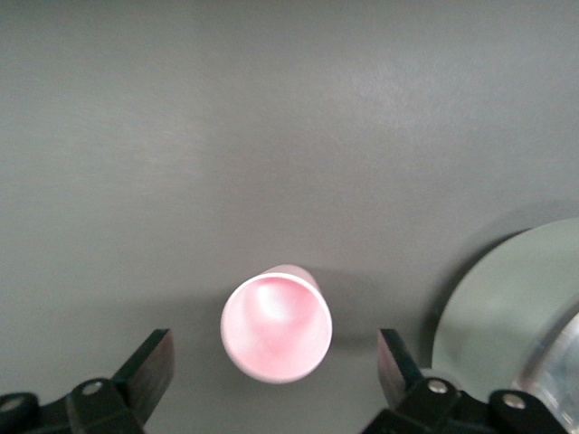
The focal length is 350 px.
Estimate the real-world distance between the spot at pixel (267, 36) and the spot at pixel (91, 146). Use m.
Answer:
0.193
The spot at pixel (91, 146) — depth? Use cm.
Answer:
32.7
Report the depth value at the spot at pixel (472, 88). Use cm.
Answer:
30.2
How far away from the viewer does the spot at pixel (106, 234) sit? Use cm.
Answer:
33.1
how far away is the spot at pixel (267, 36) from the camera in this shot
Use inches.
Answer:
12.2
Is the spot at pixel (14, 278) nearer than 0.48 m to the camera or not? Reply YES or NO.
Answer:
YES
